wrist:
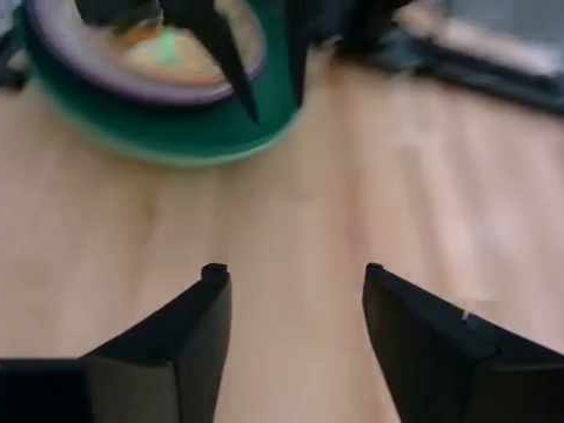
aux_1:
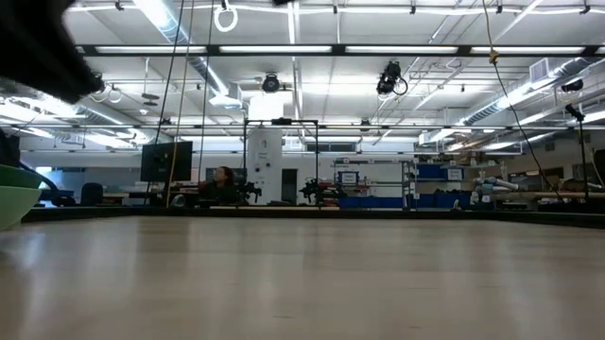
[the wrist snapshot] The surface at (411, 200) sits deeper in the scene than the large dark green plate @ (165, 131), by 4 inches.
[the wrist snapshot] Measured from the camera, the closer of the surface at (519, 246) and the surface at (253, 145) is the surface at (253, 145).
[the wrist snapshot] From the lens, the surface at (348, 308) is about 13 inches away.
